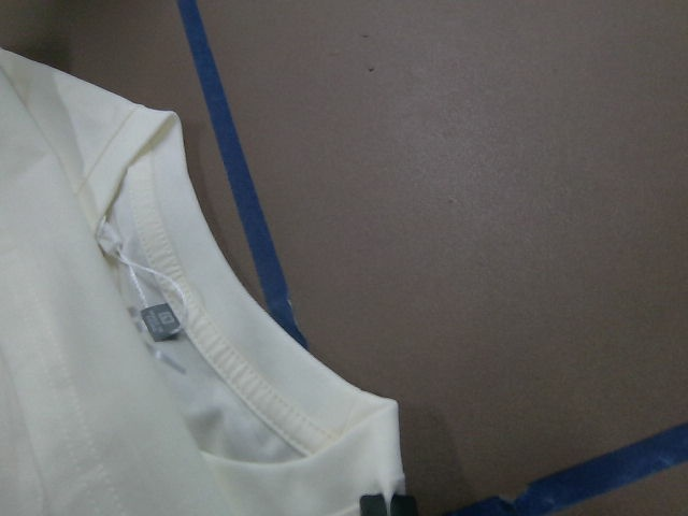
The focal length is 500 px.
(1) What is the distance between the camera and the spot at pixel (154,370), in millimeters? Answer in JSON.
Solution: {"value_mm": 187}
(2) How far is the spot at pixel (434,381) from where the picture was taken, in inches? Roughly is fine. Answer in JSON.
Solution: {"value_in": 7}
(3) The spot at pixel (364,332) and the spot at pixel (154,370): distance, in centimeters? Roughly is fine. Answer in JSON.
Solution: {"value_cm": 8}
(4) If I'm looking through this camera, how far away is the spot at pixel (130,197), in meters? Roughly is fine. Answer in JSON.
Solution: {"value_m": 0.23}
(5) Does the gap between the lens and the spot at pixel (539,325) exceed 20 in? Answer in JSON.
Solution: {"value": false}
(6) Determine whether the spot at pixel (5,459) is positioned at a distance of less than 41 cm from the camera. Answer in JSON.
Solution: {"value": true}
